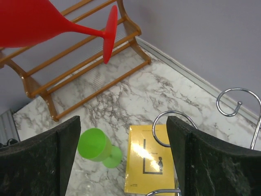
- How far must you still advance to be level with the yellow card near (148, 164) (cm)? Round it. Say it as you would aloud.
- Eight centimetres.
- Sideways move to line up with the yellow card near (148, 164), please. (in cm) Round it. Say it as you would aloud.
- Right: six centimetres.
